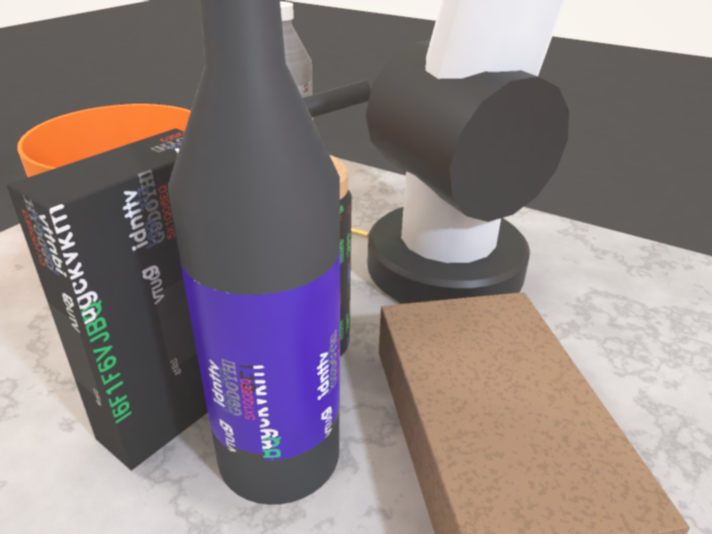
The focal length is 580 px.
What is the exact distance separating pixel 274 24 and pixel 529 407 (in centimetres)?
24.7

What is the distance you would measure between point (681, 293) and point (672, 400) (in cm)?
14.4

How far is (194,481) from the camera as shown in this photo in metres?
0.345

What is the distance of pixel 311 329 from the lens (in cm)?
27.3

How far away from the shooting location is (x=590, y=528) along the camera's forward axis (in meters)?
0.275

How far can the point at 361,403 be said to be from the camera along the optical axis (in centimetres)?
39.8

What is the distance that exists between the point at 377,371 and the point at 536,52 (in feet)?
0.827

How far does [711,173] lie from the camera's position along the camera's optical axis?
95.61 inches

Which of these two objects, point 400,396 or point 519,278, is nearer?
point 400,396

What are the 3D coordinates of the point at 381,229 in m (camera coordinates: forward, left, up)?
(0.526, -0.023, 0.034)

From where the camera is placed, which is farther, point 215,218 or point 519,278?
point 519,278

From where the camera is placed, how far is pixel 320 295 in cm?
26.7

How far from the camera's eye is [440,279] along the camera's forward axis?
0.463 meters

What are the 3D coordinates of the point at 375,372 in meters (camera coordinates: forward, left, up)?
(0.424, -0.014, -0.077)

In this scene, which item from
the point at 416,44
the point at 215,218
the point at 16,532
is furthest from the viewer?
the point at 416,44

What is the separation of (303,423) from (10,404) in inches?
8.86

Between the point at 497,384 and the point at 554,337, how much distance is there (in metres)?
0.065

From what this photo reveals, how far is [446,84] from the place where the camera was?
0.409 metres

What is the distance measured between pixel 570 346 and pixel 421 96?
0.222 metres

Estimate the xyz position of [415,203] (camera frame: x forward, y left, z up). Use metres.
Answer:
(0.473, -0.048, 0.052)

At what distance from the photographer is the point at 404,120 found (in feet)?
1.430

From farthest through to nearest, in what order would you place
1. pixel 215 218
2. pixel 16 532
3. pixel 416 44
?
pixel 416 44
pixel 16 532
pixel 215 218
